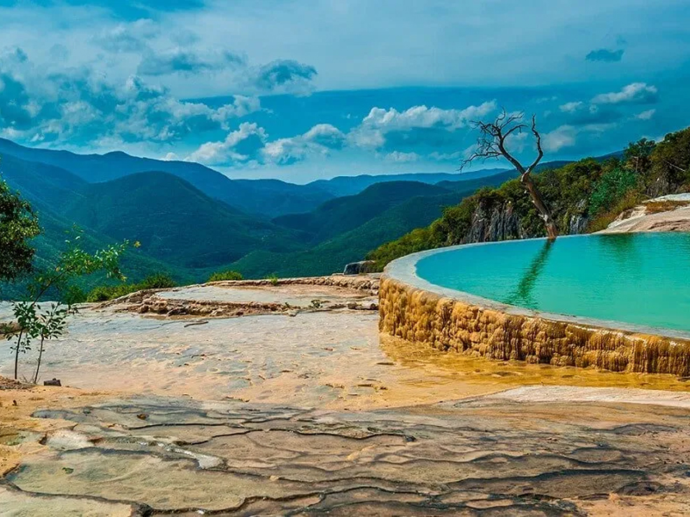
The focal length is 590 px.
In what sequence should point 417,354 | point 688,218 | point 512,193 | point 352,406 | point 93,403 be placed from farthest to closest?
point 512,193 > point 688,218 > point 417,354 > point 352,406 > point 93,403

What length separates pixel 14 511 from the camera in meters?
2.34

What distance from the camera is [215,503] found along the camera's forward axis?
2.43 metres

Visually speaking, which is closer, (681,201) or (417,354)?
(417,354)

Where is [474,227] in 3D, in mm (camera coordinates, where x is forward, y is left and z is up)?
(50009, -10651, 2576)

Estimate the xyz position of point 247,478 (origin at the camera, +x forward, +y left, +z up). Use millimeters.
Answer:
(2714, 451, -1017)

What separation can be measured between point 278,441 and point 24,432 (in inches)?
60.6

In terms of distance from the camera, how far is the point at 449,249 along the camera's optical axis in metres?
17.2

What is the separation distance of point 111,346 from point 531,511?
397 inches

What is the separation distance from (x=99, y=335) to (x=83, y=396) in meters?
8.28

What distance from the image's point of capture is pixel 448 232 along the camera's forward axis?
5280 centimetres

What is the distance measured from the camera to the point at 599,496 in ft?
8.45

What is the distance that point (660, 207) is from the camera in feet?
73.3

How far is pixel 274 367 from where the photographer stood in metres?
8.44

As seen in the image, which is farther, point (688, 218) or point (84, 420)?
point (688, 218)

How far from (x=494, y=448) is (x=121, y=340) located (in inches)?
388

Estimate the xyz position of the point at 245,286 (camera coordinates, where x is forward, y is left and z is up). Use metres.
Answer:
(19.57, 3.32, -0.92)

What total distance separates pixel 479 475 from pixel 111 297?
21915 millimetres

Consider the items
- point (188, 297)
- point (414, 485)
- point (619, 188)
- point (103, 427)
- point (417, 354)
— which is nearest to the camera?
point (414, 485)

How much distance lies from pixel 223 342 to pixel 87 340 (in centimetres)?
325

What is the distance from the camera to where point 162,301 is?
15.9 metres

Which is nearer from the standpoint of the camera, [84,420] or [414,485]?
[414,485]

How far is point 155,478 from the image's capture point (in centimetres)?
272
